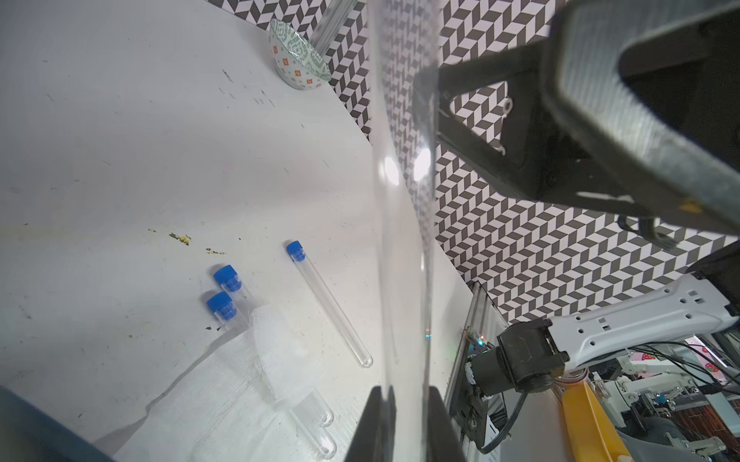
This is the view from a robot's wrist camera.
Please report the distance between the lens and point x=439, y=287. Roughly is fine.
0.55 m
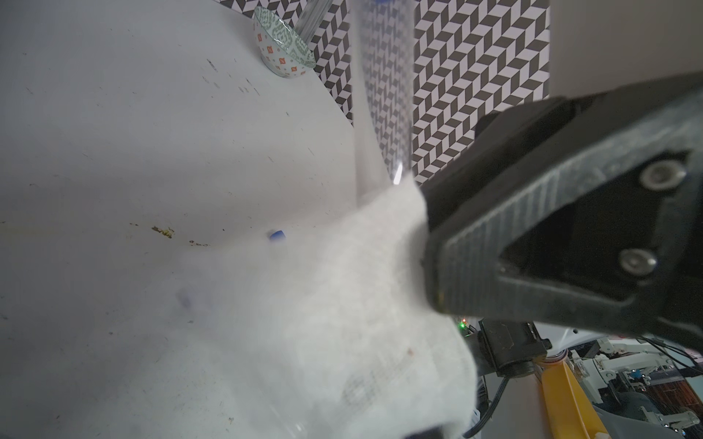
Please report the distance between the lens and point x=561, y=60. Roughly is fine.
0.10 m
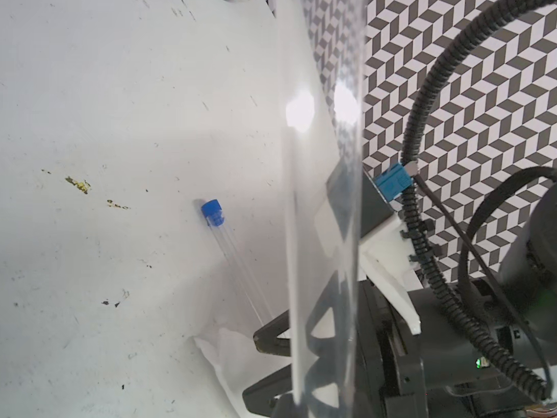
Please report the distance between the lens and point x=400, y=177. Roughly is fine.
0.18 m
